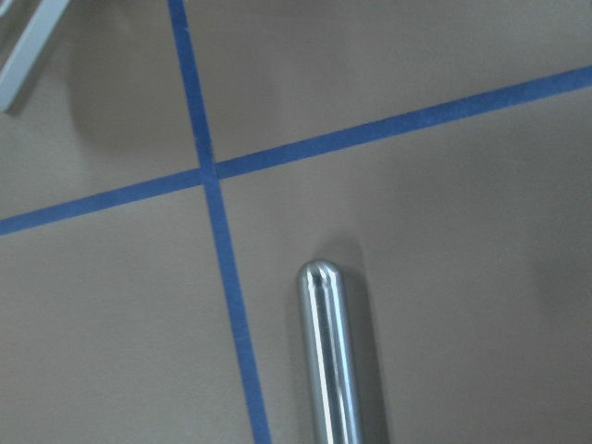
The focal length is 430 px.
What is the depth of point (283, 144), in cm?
23.2
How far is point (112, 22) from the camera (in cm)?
25.6
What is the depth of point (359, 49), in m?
0.224
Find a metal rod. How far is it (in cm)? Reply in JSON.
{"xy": [336, 413], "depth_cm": 20.7}
